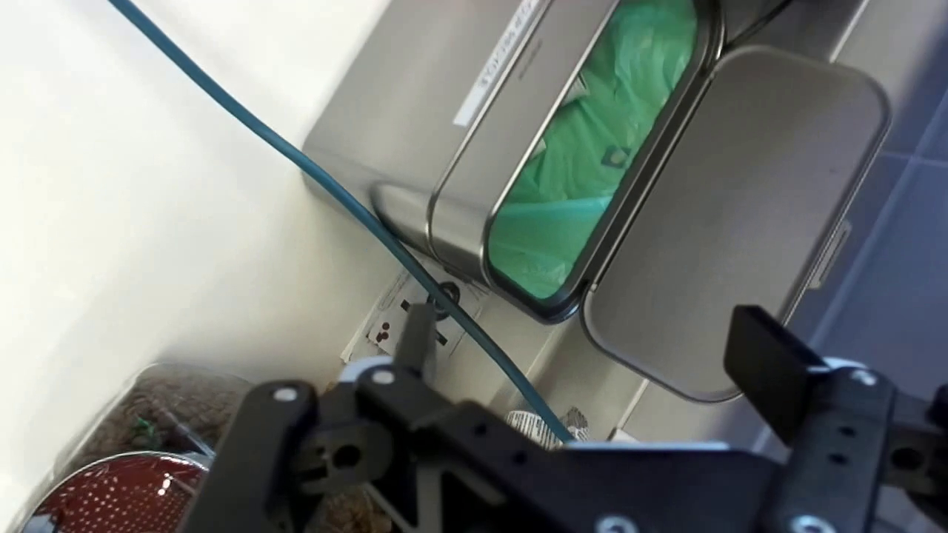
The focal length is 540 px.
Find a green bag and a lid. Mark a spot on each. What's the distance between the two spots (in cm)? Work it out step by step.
Green bag: at (554, 206), depth: about 38.4 cm
Lid: at (722, 245), depth: about 34.9 cm
Offset across the image: about 10.7 cm
Depth offset = 38.4 - 34.9 = 3.5 cm
Total distance = sqrt(offset across the image^2 + depth offset^2) = sqrt(10.7^2 + 3.5^2) = 11.3 cm
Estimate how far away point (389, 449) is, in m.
0.11
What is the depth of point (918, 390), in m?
0.39
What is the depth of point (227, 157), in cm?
38.0
